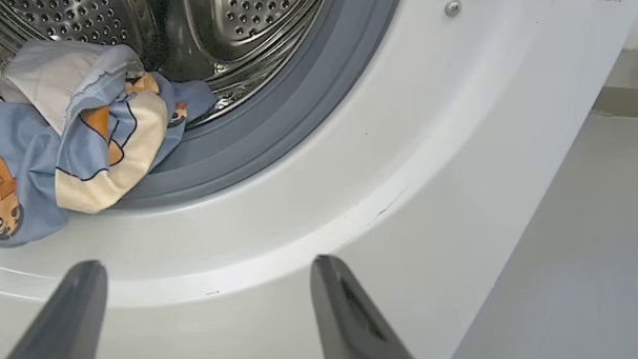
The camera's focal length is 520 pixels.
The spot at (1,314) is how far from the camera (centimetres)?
34.5 cm from the camera.
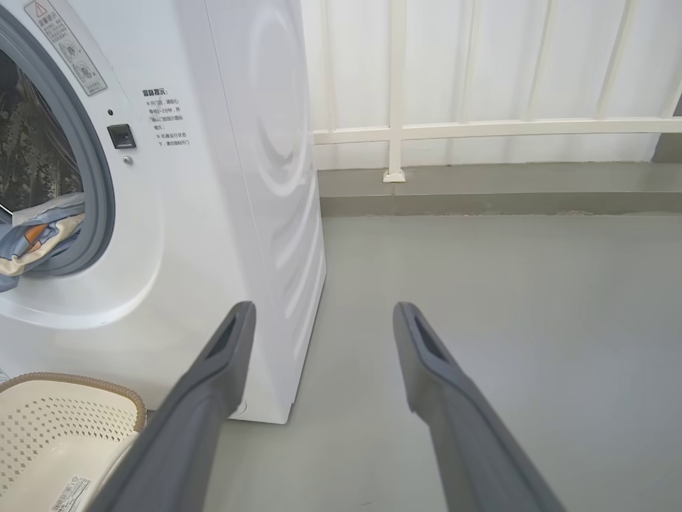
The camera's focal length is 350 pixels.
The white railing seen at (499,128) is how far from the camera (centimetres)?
106.2 cm from the camera.
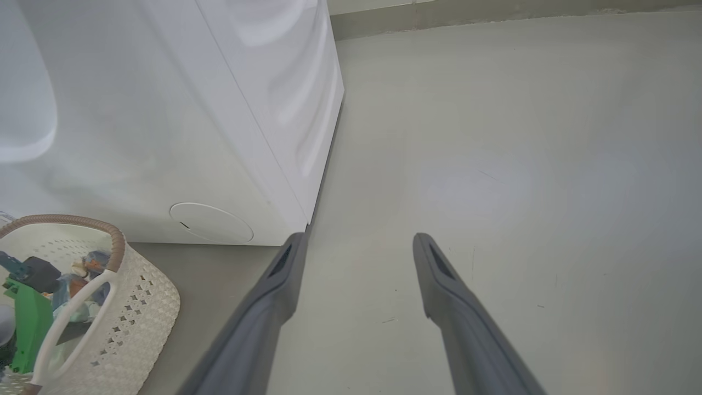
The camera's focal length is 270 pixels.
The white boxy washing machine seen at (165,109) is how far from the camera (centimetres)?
20.9 cm from the camera.
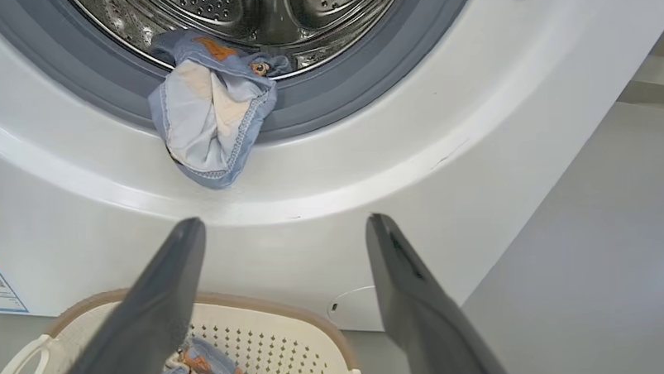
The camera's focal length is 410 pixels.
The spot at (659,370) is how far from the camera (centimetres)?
58.7 cm from the camera.
